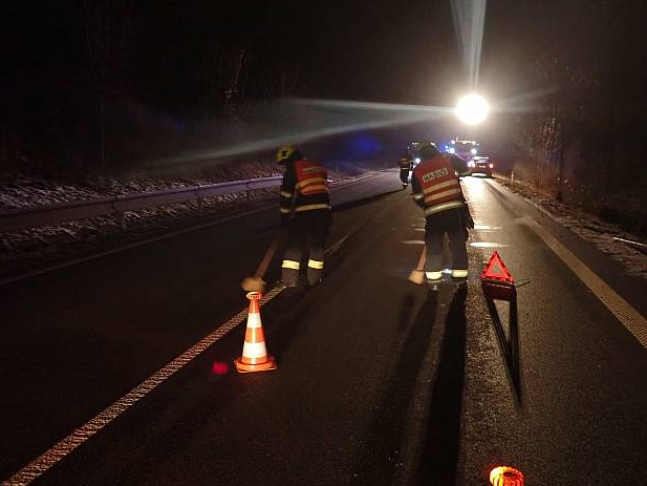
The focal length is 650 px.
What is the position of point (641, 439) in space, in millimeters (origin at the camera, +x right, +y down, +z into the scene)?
(1991, 1230, 4025)

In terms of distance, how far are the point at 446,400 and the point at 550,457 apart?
3.23 feet

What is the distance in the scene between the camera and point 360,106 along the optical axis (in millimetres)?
71620

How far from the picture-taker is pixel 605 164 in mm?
31259

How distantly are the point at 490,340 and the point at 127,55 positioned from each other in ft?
61.2

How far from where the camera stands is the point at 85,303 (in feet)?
25.4

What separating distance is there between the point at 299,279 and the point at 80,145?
1710 centimetres

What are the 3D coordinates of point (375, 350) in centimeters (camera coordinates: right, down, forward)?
(47, 95, 582)

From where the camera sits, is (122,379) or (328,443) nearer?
(328,443)

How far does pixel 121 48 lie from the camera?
69.0 ft

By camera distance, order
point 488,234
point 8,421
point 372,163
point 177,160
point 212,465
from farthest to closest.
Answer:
point 372,163 → point 177,160 → point 488,234 → point 8,421 → point 212,465

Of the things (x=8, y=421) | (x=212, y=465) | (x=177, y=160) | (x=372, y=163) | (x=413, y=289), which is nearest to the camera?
(x=212, y=465)

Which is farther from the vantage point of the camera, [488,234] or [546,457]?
[488,234]

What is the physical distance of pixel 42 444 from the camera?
4.05 metres

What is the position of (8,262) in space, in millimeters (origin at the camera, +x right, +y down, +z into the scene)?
(-4970, 312, 10617)

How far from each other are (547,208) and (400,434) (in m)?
18.6

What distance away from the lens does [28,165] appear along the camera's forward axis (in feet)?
65.1

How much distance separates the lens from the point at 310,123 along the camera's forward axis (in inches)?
2113

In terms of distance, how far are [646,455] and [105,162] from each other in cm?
2208

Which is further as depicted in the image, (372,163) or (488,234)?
(372,163)

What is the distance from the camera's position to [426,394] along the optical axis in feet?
15.6

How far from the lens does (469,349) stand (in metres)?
5.88

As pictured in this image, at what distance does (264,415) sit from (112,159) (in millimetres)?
22700
